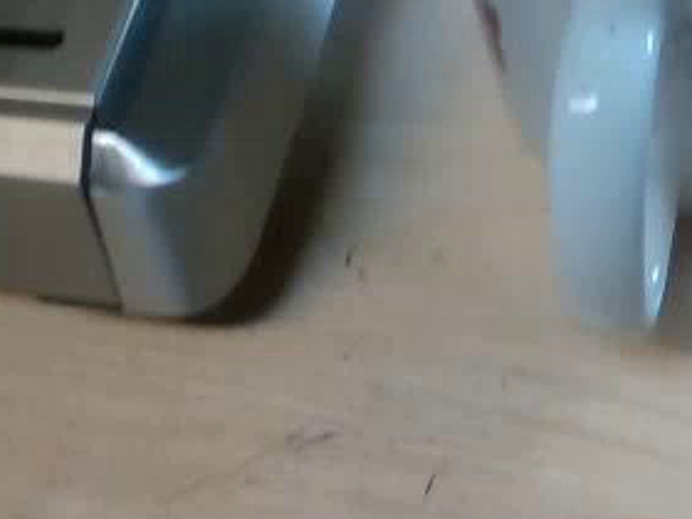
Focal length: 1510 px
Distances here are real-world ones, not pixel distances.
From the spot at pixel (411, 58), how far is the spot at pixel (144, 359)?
That's roughly 94 millimetres.
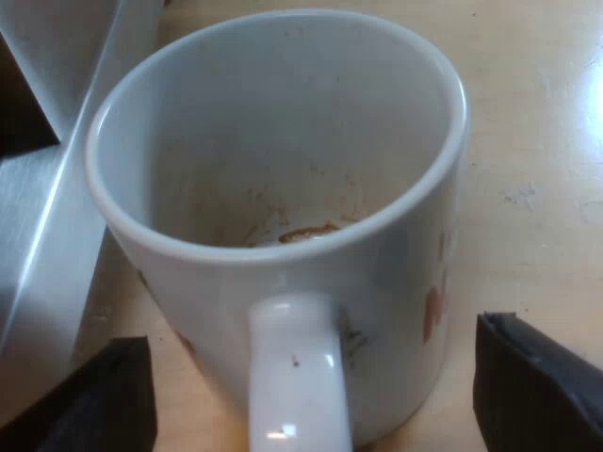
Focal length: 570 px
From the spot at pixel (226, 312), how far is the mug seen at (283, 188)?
That's roughly 80 millimetres.
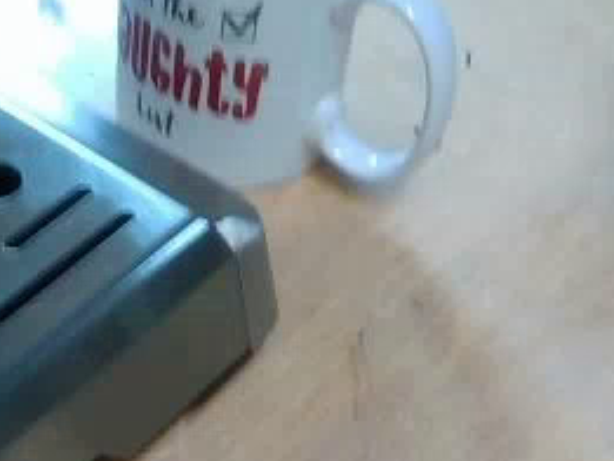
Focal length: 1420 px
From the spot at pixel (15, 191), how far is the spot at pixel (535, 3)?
That's roughly 280 millimetres.
